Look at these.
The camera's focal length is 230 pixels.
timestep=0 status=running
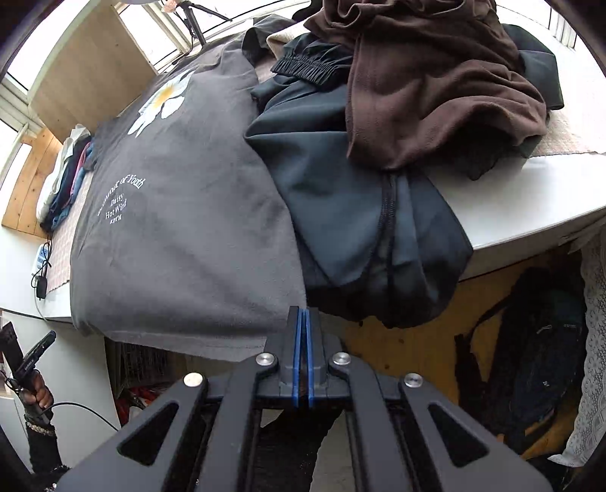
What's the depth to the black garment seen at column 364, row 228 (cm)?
15.6
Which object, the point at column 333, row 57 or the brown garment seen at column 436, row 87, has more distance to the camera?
point at column 333, row 57
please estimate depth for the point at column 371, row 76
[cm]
14.3
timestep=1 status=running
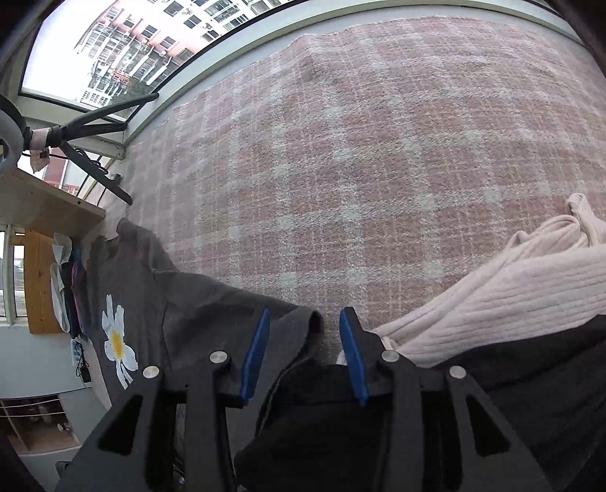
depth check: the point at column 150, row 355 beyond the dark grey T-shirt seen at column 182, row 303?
yes
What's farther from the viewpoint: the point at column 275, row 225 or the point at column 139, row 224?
point at column 139, row 224
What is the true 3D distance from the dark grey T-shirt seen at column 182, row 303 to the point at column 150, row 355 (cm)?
13.8
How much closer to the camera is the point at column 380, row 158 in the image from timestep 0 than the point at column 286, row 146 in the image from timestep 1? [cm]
2.8
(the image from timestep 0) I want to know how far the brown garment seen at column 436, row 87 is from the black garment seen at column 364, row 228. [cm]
13.8
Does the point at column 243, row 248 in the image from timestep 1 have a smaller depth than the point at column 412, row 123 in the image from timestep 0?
no
